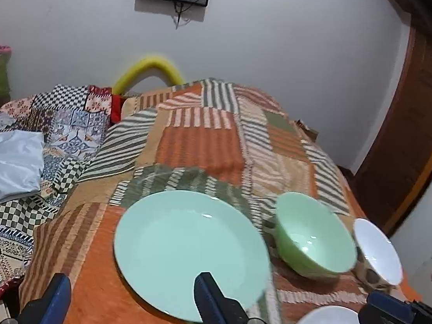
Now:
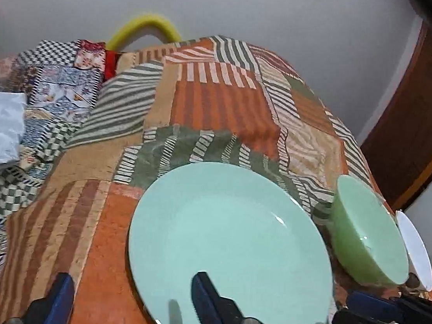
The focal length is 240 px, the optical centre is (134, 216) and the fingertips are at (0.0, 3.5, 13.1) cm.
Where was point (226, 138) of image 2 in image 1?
[195, 173]
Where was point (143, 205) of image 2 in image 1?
[125, 218]
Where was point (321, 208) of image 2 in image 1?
[272, 220]
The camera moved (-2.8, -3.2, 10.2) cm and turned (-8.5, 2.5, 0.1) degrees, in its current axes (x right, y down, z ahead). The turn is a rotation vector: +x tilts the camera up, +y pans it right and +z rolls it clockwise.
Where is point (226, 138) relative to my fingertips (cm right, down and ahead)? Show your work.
Match in image 1: (195, 173)
Lens distortion: too large to triangulate
Depth by eye ≈ 25.9 cm
Right of the camera ≈ 11.0 cm
Down from the camera ≈ -9.2 cm
Offset = (right, down, depth) − fingertips = (11.0, -9.2, 25.9) − (0.0, 3.5, 13.1) = (11.0, -12.7, 12.8) cm
Between the fingers? no
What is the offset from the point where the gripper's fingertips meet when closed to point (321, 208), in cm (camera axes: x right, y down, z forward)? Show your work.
Match in image 1: (272, 220)
Lens distortion: too large to triangulate
Depth by eye ≈ 22.6 cm
Right of the camera ≈ 22.8 cm
Down from the camera ≈ -1.0 cm
Offset = (right, down, depth) − fingertips = (22.8, -1.0, 22.6) − (0.0, 3.5, 13.1) = (22.8, -4.5, 9.5) cm
Between the fingers? no
